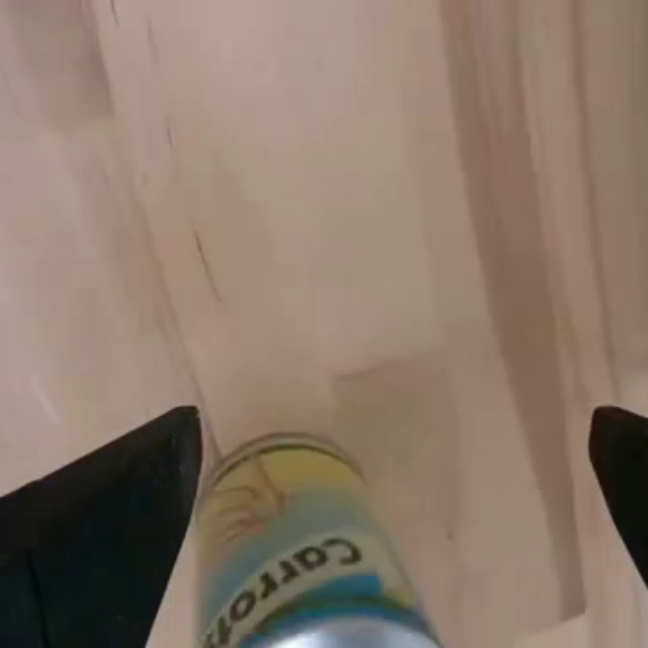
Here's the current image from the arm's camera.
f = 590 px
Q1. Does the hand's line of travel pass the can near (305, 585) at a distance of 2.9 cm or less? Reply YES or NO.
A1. NO.

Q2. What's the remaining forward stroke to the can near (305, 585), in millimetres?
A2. 15 mm more.

